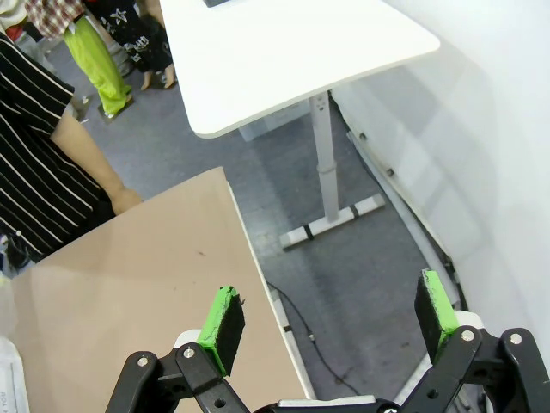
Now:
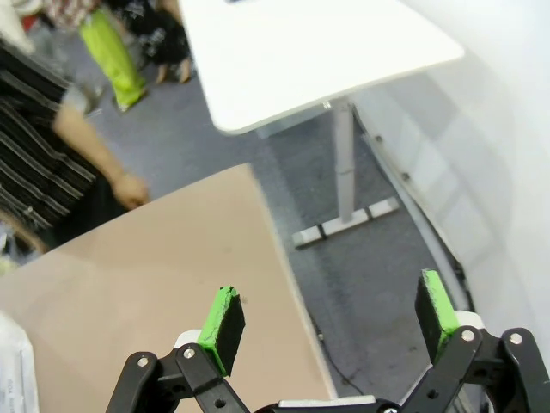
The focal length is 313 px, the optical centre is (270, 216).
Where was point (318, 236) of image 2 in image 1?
[305, 236]
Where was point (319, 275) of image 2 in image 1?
[307, 275]
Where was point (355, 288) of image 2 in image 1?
[344, 287]
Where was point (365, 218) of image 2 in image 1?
[351, 216]
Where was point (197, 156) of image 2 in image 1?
[183, 161]
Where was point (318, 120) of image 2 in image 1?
[303, 120]
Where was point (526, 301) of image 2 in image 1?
[516, 293]
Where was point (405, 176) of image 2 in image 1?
[390, 173]
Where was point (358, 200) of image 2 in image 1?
[344, 198]
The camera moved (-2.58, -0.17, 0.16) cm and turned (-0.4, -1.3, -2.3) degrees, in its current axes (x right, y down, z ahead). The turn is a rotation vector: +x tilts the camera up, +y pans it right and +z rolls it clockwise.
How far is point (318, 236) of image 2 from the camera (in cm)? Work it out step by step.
Same point in image 1: (305, 236)
Lens distortion: small
With the camera's turn undone = (305, 236) rotated by (0.4, 1.3, 2.3) degrees = (311, 235)
Disparity in x = 311 − 318 = -7 px, too small to triangulate
Depth ≈ 122.6 cm
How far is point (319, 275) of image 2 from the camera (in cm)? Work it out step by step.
Same point in image 1: (307, 275)
Lens distortion: small
With the camera's turn undone = (307, 275) rotated by (0.4, 1.3, 2.3) degrees = (312, 274)
Disparity in x = 312 − 319 = -7 px, too small to triangulate
Depth ≈ 118.8 cm
